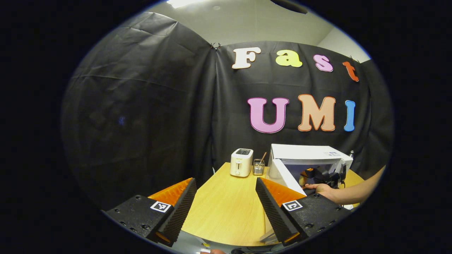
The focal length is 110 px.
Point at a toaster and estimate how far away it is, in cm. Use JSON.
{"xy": [241, 162], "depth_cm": 60.7}
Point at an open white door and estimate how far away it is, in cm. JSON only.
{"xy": [285, 178], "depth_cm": 23.5}
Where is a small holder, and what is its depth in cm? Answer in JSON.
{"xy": [259, 168], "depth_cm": 66.0}
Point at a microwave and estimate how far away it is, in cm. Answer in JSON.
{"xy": [303, 155], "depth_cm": 37.7}
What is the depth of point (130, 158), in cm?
33.8
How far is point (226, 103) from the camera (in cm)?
90.1
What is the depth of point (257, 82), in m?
0.782
